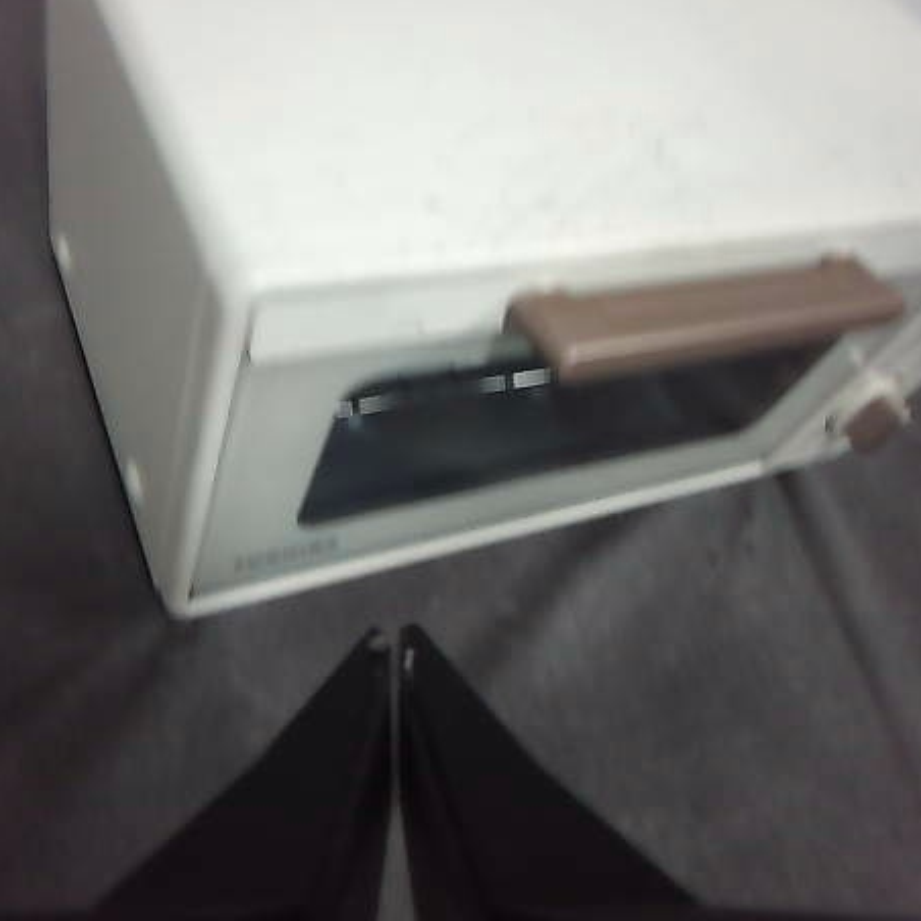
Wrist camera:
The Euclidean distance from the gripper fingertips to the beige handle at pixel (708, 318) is 17.6cm.
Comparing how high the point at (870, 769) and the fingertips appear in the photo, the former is lower.
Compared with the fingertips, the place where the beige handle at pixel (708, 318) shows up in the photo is higher.
